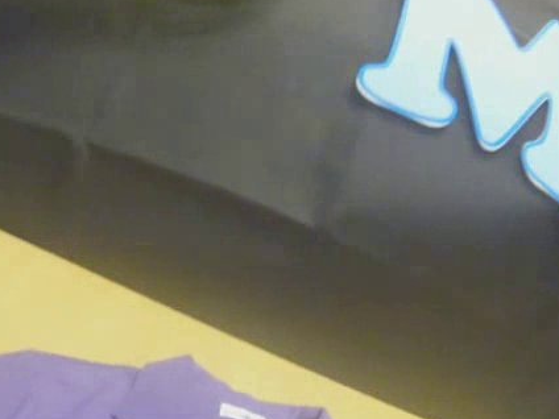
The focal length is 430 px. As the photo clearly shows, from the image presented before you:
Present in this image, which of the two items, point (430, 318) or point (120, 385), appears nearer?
point (120, 385)

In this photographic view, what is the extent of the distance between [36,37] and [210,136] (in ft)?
0.96

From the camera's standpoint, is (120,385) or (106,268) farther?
(106,268)

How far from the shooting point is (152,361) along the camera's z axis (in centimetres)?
34.2

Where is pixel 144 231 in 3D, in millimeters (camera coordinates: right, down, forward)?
(-161, 29, 487)

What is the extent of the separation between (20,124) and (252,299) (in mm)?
402

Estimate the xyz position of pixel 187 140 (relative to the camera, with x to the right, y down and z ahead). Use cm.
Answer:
(-9.9, -9.0, 47.3)

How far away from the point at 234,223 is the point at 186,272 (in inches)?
3.49

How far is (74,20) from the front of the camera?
1.520 ft

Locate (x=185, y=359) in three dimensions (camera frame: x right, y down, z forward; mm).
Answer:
(-83, 159, 369)

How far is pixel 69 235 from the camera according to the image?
49.7 cm

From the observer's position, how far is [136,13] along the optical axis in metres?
0.46

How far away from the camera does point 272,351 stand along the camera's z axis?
19.60 inches

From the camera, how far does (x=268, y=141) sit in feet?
1.54

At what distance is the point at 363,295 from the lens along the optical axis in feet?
1.58

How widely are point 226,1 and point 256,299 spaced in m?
0.40

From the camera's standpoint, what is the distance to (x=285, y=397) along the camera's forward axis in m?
0.41

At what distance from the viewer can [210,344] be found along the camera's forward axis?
453mm

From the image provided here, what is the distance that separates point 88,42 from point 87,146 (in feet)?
0.52

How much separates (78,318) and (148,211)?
0.548 feet

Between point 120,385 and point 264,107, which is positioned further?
point 264,107
